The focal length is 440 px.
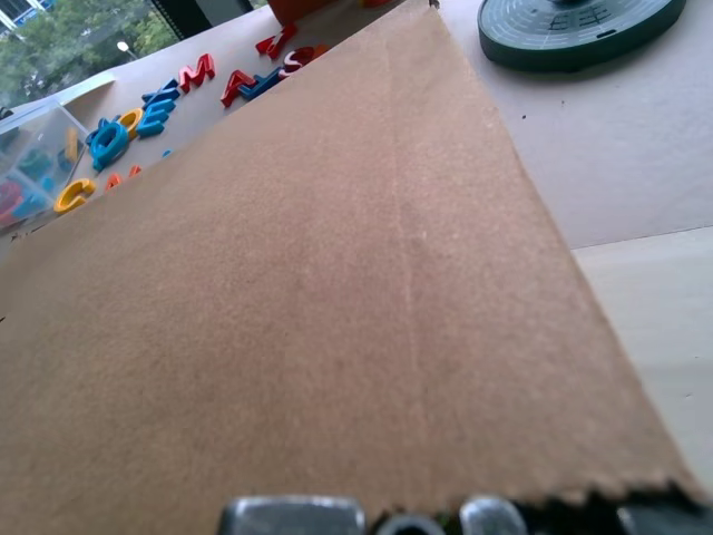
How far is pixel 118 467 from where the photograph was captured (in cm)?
11.5

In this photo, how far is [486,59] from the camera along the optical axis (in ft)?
0.881

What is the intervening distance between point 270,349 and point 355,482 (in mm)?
47

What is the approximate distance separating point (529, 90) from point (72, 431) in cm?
26.3

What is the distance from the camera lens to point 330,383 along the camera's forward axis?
0.108 meters

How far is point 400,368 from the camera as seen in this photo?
10.3cm

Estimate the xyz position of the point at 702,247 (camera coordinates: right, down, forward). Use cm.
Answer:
(13.5, -0.8, 16.6)

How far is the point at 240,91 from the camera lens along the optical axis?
374 mm

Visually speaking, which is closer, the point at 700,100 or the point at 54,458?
the point at 54,458

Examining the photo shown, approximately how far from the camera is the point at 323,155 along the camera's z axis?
15.9 cm

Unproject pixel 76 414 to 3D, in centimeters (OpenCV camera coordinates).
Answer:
(-8.7, 4.6, 13.6)

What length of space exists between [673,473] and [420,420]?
0.144ft

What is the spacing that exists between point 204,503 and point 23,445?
0.081 meters

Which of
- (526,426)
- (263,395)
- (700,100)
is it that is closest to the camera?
(526,426)

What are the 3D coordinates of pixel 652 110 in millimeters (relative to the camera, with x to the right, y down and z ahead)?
(143, -76, 205)

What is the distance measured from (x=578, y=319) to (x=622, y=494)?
38 millimetres

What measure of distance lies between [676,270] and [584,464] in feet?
0.425

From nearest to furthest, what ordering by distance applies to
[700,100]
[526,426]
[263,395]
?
1. [526,426]
2. [263,395]
3. [700,100]

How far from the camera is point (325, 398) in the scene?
10.6 centimetres

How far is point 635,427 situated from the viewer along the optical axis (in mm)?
78

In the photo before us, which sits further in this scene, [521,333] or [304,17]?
[304,17]

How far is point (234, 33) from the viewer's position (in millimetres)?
459

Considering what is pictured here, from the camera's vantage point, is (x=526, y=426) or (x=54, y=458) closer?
(x=526, y=426)
